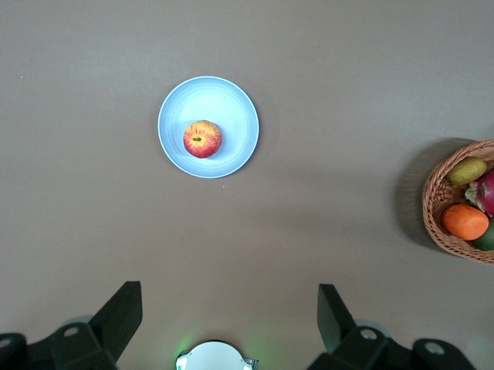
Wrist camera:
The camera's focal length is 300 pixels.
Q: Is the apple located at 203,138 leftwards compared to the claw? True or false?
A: True.
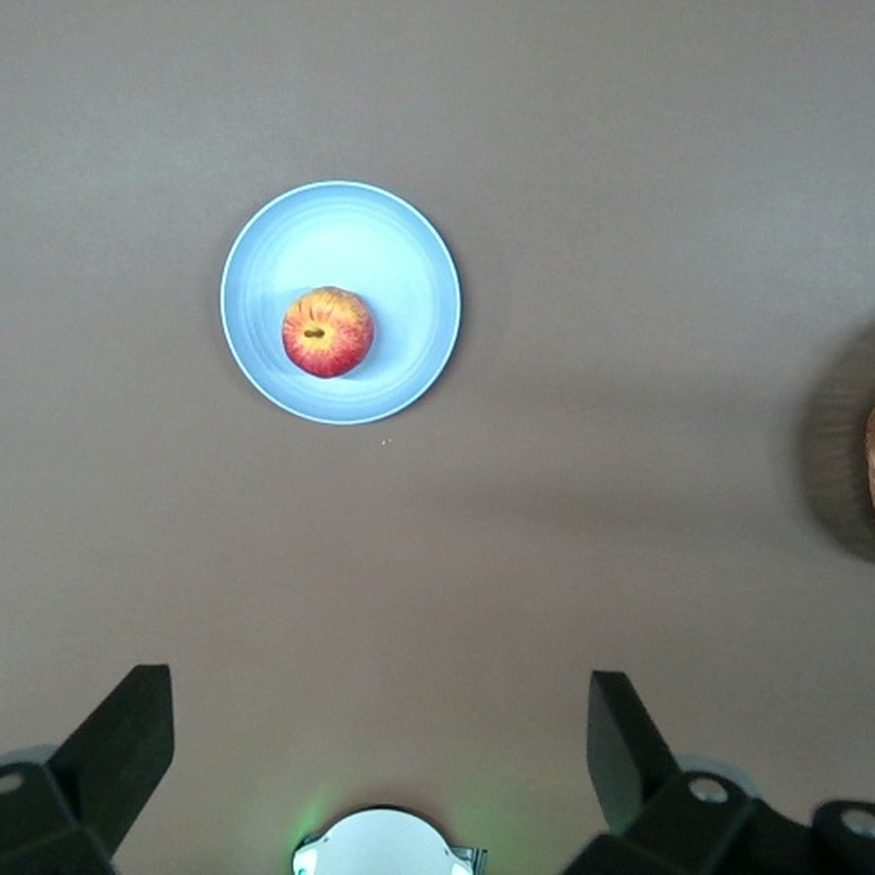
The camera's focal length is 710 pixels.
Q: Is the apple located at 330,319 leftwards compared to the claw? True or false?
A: True.
